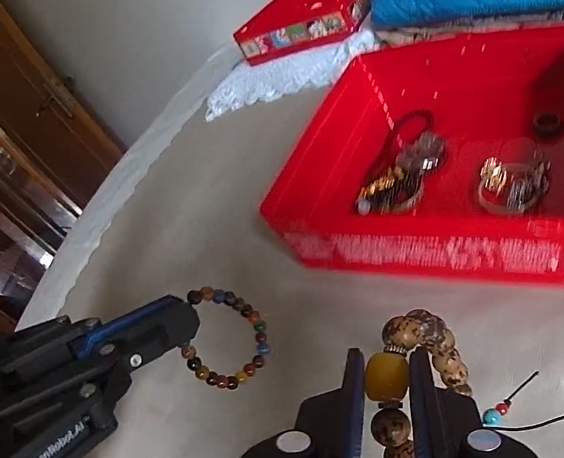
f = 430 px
**Question:** Of pixel (45,199) and pixel (73,388), which one is farther from the camera?
**Answer:** Pixel (45,199) is farther.

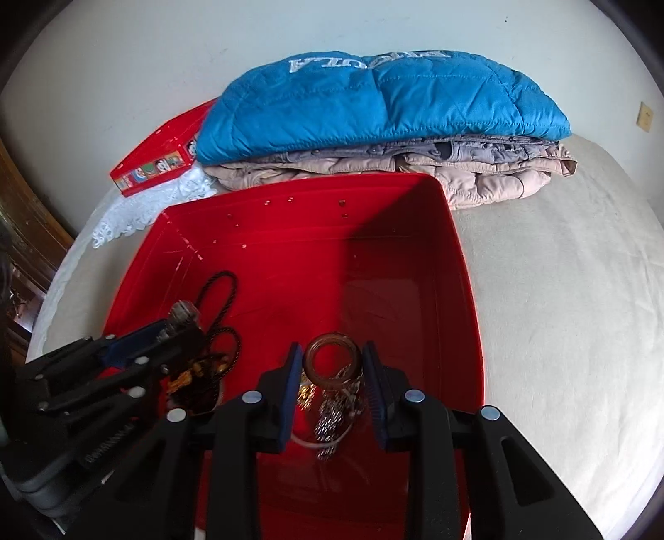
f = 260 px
**Question:** Of pixel (380,472) and pixel (408,288), which one is farther from the camera?
**Answer:** Pixel (408,288) is farther.

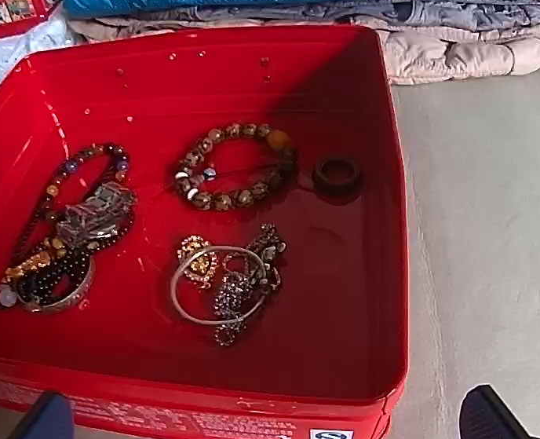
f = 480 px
**Question:** Of pixel (353,61) and pixel (206,331), which one is farther from the camera?
**Answer:** Pixel (353,61) is farther.

